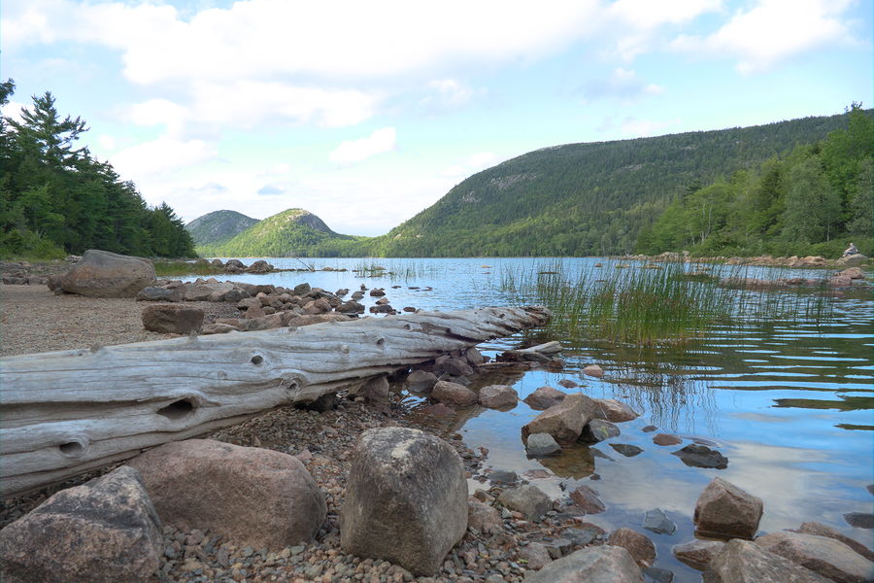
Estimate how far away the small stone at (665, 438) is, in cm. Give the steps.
Edges: (652, 439), (681, 439)
Physical span ≈ 26.5 cm
Span in pixels = 681 − 652 = 29 px
Focal length ≈ 460 px
Depth = focal length × physical span / span in pixels = 460 × 26.5 / 29 = 420.3 cm
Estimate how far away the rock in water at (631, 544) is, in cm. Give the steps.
Edges: (611, 533), (653, 561)
Physical span ≈ 29.5 cm
Span in pixels = √((653 − 611)² + (561 − 533)²) = 50 px
Depth = focal length × physical span / span in pixels = 460 × 29.5 / 50 = 271.4 cm
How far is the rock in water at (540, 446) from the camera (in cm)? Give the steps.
Edges: (525, 446), (560, 446)
Physical span ≈ 31.4 cm
Span in pixels = 560 − 525 = 35 px
Depth = focal length × physical span / span in pixels = 460 × 31.4 / 35 = 412.7 cm
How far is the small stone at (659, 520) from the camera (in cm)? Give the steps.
Edges: (642, 525), (675, 526)
Physical span ≈ 21.0 cm
Span in pixels = √((675 − 642)² + (526 − 525)²) = 33 px
Depth = focal length × physical span / span in pixels = 460 × 21.0 / 33 = 292.7 cm
